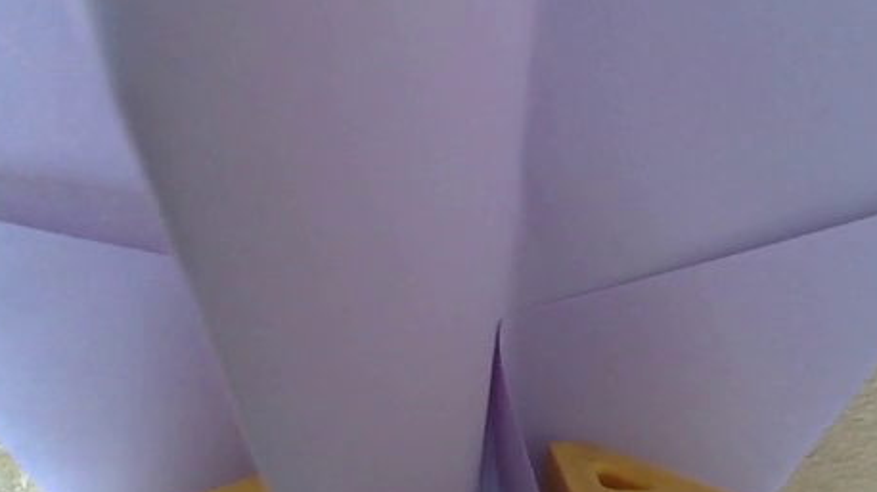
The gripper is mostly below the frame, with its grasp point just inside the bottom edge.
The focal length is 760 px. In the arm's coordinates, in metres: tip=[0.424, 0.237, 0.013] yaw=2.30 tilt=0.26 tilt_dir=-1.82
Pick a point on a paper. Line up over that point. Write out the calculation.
Paper: at (607, 56)
Going straight down, the gripper lands at: (468, 469)
Error right in the image ≈ 0.015 m
Error up in the image ≈ 0.051 m
Image right, in the arm's axes = (cos(yaw), sin(yaw)) = (cos(2.30), sin(2.30)) = (-0.666, 0.746)
Image up, in the arm's axes = (-sin(yaw), cos(yaw)) = (-0.746, -0.666)
Move = error right · image right + error up · image up = 0.015 · (-0.666, 0.746) + 0.051 · (-0.746, -0.666) = (-0.048, -0.023) m
Target = tip + move = (0.424, 0.237) + (-0.048, -0.023) = (0.376, 0.214) m
Distance to move = √((-0.048)² + (-0.023)²) = 0.053 m
Lined up before moving (within 0.02 m)? 0.053 ≥ 0.02, so no
